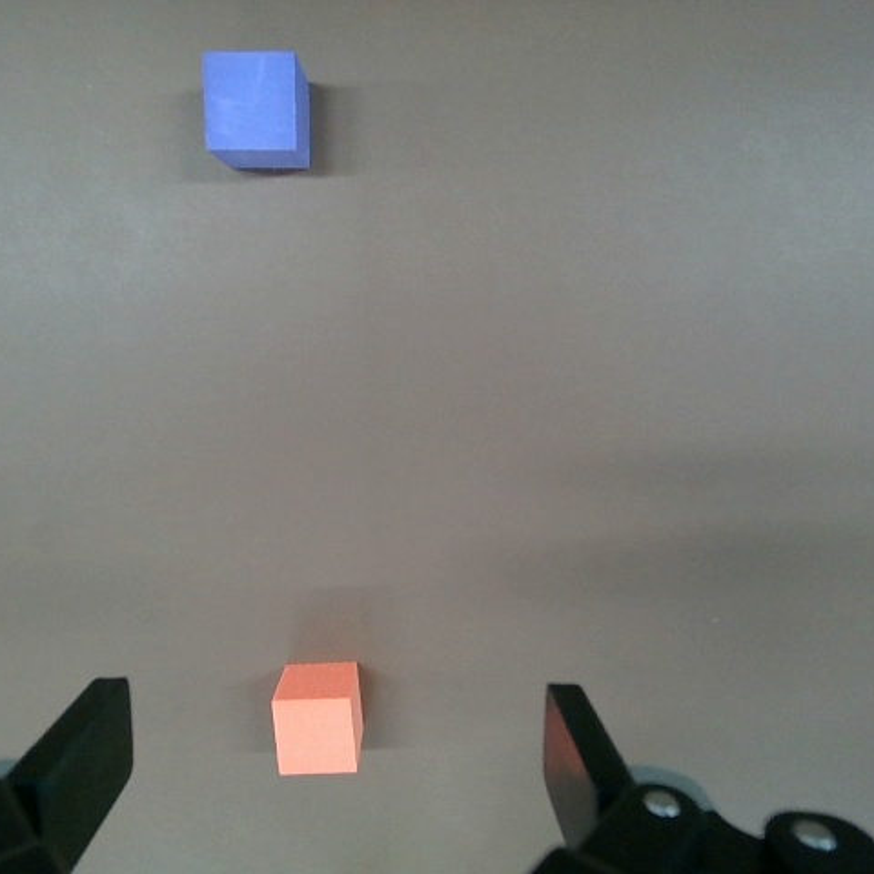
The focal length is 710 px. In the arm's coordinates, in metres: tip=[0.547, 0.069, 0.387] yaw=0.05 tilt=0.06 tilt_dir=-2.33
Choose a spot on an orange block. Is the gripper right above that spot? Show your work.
Orange block: pixel (317, 716)
Going straight down, the gripper lands at: (392, 439)
Gap right in the picture ~ -0.057 m
Gap up in the picture ~ -0.202 m
Picture right, in the arm's axes = (cos(yaw), sin(yaw)) = (cos(0.05), sin(0.05)) = (0.999, 0.050)
Picture up, in the arm's axes = (-sin(yaw), cos(yaw)) = (-0.050, 0.999)
Move = gap right * picture right + gap up * picture up = -0.057 * (0.999, 0.050) + (-0.202) * (-0.050, 0.999) = (-0.047, -0.205) m
New position = tip + move = (0.547, 0.069) + (-0.047, -0.205) = (0.500, -0.136) m
Distance to move = sqrt((-0.047)**2 + (-0.205)**2) = 0.210 m
Lined up (within 0.02 m)? 0.210 >= 0.02, so no
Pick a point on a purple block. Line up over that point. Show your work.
Purple block: pixel (254, 106)
Going straight down, the gripper lands at: (392, 439)
Gap right in the picture ~ -0.083 m
Gap up in the picture ~ 0.226 m
Picture right, in the arm's axes = (cos(yaw), sin(yaw)) = (cos(0.05), sin(0.05)) = (0.999, 0.050)
Picture up, in the arm's axes = (-sin(yaw), cos(yaw)) = (-0.050, 0.999)
Move = gap right * picture right + gap up * picture up = -0.083 * (0.999, 0.050) + 0.226 * (-0.050, 0.999) = (-0.094, 0.222) m
New position = tip + move = (0.547, 0.069) + (-0.094, 0.222) = (0.453, 0.291) m
Distance to move = sqrt((-0.094)**2 + 0.222**2) = 0.241 m
Lined up to begin with (within 0.02 m)? 0.241 >= 0.02, so no
